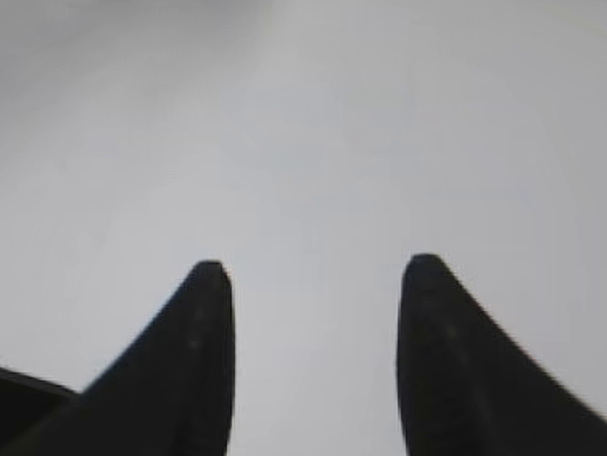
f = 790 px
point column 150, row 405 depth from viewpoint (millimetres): 81
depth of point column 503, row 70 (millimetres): 439
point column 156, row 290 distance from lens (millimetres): 375
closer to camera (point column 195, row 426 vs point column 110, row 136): point column 195, row 426
